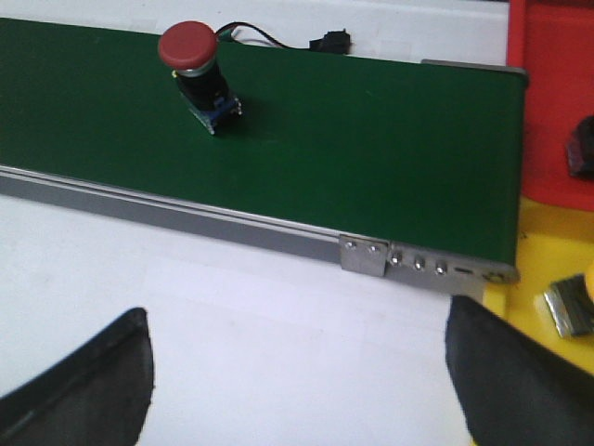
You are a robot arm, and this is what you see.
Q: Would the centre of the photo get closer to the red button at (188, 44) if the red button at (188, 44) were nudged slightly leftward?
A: No
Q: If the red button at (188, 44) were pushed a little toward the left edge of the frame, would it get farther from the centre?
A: Yes
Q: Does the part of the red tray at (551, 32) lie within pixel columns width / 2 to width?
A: Yes
